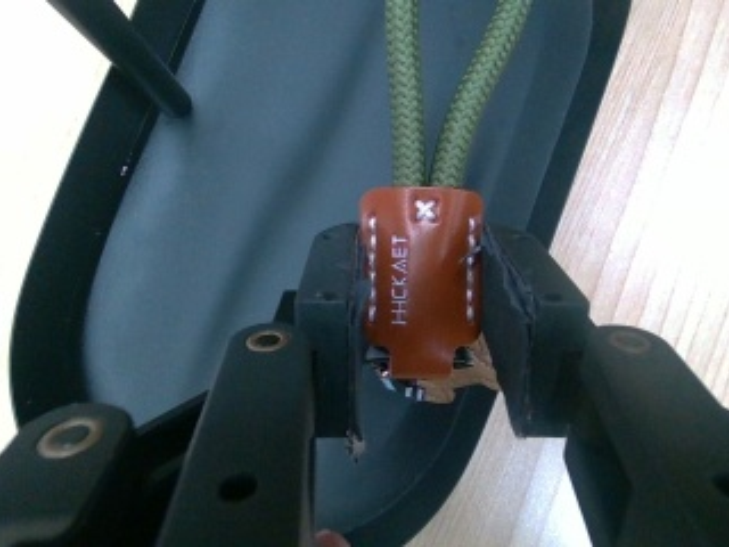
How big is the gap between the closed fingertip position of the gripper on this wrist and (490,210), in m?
0.093

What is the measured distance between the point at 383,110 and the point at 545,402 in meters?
0.139

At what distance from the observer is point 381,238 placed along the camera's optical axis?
0.339 feet

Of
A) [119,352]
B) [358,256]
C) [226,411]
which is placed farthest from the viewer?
[119,352]

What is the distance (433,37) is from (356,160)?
0.187ft

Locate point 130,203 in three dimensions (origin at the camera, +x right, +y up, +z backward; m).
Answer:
(-0.087, 0.026, -0.188)

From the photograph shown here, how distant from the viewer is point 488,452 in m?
0.188

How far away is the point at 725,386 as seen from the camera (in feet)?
0.621

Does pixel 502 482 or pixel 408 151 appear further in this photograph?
pixel 502 482

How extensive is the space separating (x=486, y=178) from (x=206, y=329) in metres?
0.121

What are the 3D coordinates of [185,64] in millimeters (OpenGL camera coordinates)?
(-67, 79, -190)

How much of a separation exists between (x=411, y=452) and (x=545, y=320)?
12.4cm

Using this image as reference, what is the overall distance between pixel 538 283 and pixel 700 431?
0.033 meters

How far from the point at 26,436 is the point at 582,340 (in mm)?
78

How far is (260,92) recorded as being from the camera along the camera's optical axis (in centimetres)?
18.9

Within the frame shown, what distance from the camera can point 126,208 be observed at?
0.188 meters

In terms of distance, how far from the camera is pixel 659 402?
0.205 feet

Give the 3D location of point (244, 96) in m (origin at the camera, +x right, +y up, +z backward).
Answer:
(-0.045, 0.067, -0.189)

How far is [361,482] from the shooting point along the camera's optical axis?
18.4cm

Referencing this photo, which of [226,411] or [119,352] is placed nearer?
[226,411]

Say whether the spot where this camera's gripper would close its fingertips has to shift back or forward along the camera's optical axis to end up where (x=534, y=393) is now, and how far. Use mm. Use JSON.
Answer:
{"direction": "back", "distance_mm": 26}

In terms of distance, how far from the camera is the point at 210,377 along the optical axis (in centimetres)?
18.7

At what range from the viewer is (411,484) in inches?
7.26

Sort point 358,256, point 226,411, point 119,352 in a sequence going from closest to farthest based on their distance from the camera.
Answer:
1. point 226,411
2. point 358,256
3. point 119,352

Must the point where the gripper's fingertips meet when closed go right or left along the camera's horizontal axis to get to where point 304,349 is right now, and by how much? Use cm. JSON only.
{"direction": "left", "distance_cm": 1.9}

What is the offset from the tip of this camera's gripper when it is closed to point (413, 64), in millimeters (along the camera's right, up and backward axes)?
(1, 42, -2)

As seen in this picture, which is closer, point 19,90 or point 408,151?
point 408,151
